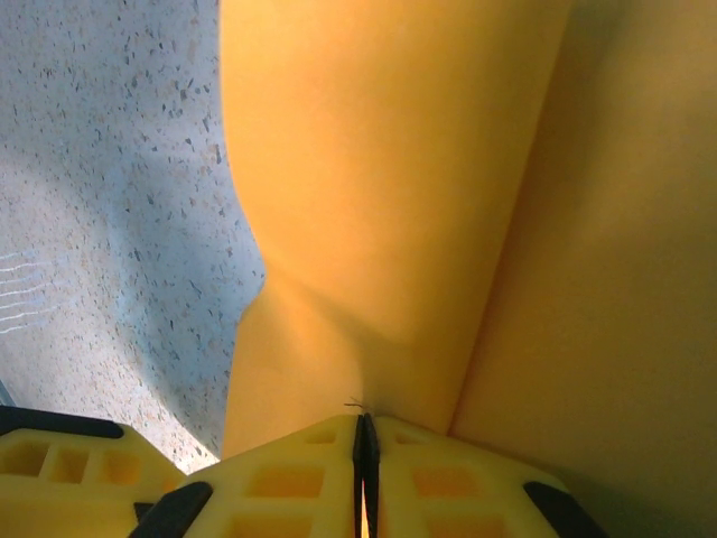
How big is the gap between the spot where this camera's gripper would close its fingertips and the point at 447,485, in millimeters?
27

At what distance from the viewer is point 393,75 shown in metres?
0.07

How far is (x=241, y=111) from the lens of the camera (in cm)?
9.9

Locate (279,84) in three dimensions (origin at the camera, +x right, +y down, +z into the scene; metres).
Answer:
(-0.016, -0.038, 0.088)

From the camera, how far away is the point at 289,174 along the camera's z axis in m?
0.09

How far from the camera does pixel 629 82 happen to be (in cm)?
5.1

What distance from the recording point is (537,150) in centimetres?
6.0

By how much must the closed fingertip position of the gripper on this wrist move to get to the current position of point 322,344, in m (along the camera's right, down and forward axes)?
(-0.010, -0.019, 0.006)

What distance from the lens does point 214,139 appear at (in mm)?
110

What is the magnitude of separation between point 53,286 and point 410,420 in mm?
245

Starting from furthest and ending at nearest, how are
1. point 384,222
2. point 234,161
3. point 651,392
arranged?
point 234,161 > point 384,222 > point 651,392

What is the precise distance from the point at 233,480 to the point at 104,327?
169mm

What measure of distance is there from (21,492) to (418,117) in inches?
4.89

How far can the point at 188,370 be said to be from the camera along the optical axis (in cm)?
15.0

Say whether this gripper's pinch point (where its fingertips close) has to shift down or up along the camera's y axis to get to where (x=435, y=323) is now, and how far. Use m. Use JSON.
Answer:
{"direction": "up", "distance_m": 0.026}

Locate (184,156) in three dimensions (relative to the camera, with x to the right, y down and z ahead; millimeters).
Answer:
(-49, -33, 121)

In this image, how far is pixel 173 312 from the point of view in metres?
0.15

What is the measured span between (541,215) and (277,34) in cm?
6.2

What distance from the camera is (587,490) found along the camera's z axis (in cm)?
6.5

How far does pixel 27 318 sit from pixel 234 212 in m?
0.30

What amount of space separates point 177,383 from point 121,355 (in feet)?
0.17

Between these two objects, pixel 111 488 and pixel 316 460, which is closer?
pixel 316 460

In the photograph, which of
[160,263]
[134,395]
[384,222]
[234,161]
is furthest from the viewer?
[134,395]

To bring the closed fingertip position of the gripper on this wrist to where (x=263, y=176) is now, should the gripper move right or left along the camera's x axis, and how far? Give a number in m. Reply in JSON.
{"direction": "left", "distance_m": 0.023}

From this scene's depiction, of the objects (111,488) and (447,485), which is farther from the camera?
(111,488)

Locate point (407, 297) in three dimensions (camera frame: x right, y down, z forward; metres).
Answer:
(0.008, 0.004, 0.079)

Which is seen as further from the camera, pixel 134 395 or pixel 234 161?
pixel 134 395
